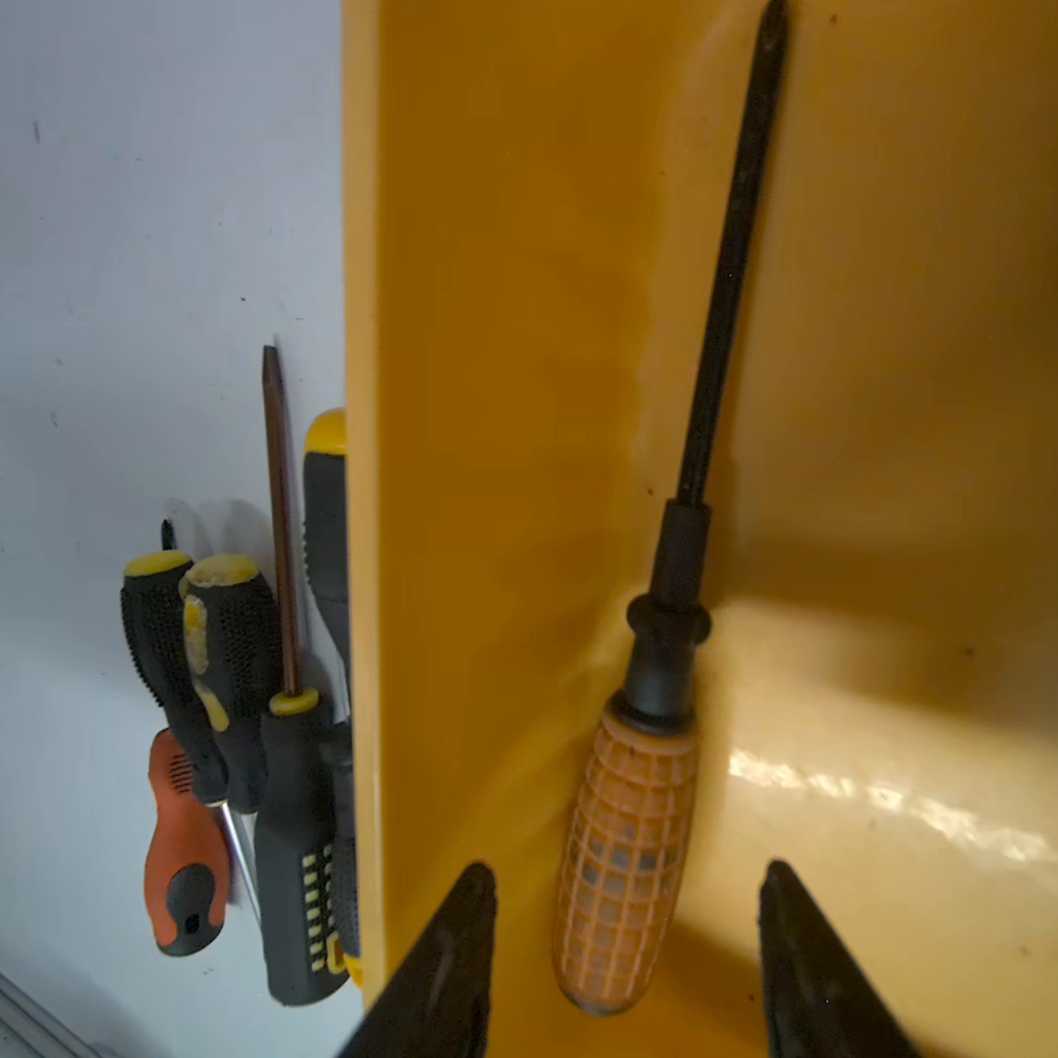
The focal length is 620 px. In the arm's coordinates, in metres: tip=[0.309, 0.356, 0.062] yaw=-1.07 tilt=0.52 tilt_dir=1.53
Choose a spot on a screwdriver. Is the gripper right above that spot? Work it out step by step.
Screwdriver: pixel (631, 854)
Spot straight below the gripper: (679, 801)
Offset right in the image ≈ -0.007 m
Offset up in the image ≈ -0.010 m
Image right, in the arm's axes = (cos(yaw), sin(yaw)) = (cos(-1.07), sin(-1.07)) = (0.480, -0.877)
Image up, in the arm's axes = (-sin(yaw), cos(yaw)) = (0.877, 0.480)
Move = offset right * image right + offset up * image up = -0.007 * (0.480, -0.877) + (-0.010) * (0.877, 0.480) = (-0.012, 0.001) m
Target = tip + move = (0.309, 0.356) + (-0.012, 0.001) = (0.297, 0.357) m
Distance to move = sqrt((-0.012)^2 + 0.001^2) = 0.012 m
Lined up (within 0.02 m)? 0.012 < 0.02, so yes
